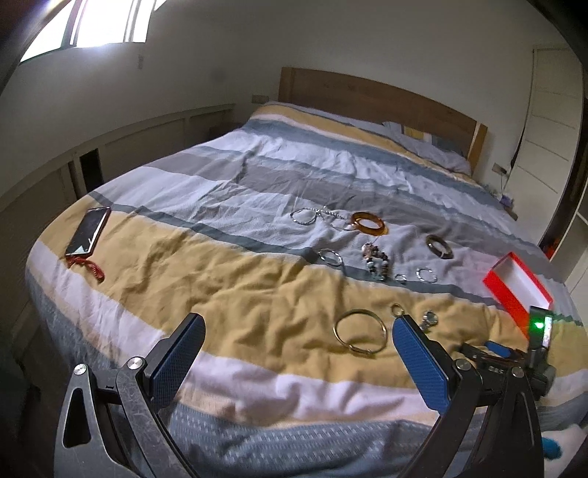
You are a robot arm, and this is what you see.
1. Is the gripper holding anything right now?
No, its fingers are open and there is nothing held between them.
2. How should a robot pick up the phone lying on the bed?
Grip it gently by its side edges, without pressing hard on the screen.
3. Point (297,136) to point (211,286), how far? [m]
1.021 meters
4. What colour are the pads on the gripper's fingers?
The pads are dark blue.
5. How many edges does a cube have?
A cube has twelve edges.
